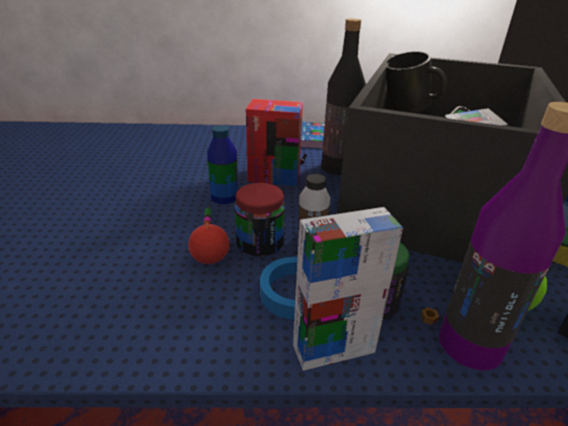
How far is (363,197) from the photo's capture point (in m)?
0.639

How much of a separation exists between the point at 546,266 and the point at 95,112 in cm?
113.7

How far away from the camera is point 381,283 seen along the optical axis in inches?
16.73

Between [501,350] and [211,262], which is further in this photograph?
[211,262]

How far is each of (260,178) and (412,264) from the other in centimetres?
35.4

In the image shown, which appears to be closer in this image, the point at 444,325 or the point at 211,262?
the point at 444,325

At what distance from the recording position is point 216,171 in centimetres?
73.1

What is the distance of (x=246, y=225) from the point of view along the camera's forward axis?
60.6 centimetres

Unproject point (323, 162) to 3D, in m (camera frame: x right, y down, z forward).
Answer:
(0.086, -0.109, 0.882)

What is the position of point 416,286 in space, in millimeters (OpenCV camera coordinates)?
(193, 107, 591)

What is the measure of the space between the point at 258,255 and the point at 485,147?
0.355m

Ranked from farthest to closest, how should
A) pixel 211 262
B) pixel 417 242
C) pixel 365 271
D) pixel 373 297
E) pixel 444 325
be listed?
pixel 417 242
pixel 211 262
pixel 444 325
pixel 373 297
pixel 365 271

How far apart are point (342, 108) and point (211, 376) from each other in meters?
0.550

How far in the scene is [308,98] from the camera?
1.128 metres

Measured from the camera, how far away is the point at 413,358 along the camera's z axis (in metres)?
0.485

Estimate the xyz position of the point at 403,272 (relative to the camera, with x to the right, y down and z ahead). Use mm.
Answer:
(147, 74, 499)

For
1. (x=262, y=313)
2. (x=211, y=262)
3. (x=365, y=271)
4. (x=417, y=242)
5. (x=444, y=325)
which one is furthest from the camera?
(x=417, y=242)

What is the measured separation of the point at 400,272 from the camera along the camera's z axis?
49.7cm

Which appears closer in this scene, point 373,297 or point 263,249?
point 373,297

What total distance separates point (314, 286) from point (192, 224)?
1.214 ft

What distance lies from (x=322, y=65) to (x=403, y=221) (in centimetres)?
60.9

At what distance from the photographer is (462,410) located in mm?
1321

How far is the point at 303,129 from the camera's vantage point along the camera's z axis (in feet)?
3.416
